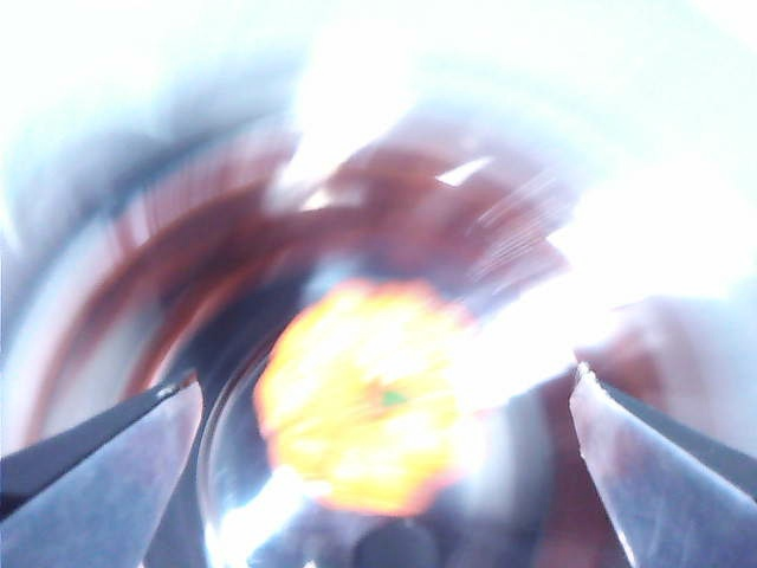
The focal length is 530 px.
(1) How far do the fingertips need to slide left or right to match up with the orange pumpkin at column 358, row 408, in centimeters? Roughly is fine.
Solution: Left: 1 cm.
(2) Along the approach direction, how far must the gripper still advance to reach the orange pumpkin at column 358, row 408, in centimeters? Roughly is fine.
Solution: 3 cm.
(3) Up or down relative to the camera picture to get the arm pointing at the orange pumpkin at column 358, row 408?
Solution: Down.
